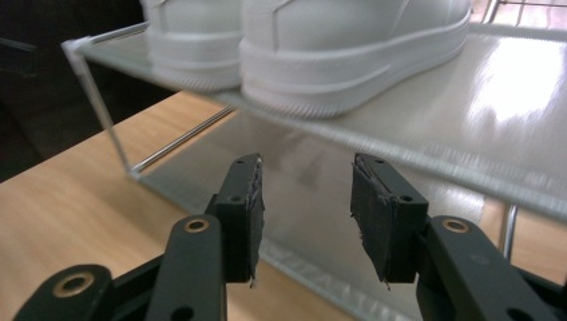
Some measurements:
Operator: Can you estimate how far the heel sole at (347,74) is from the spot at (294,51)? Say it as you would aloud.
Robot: thirty-four millimetres
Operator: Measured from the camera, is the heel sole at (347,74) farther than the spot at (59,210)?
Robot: no
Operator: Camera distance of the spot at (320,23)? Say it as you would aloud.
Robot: one hundred sixty-one millimetres
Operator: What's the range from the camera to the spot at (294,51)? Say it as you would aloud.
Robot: one hundred seventy millimetres
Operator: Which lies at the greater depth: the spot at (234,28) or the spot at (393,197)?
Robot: the spot at (234,28)
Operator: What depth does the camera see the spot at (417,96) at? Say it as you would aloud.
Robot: two hundred five millimetres
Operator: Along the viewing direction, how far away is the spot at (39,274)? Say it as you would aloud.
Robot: three hundred twenty-nine millimetres
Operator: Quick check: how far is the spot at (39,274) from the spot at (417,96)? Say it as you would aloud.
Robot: four hundred thirty millimetres
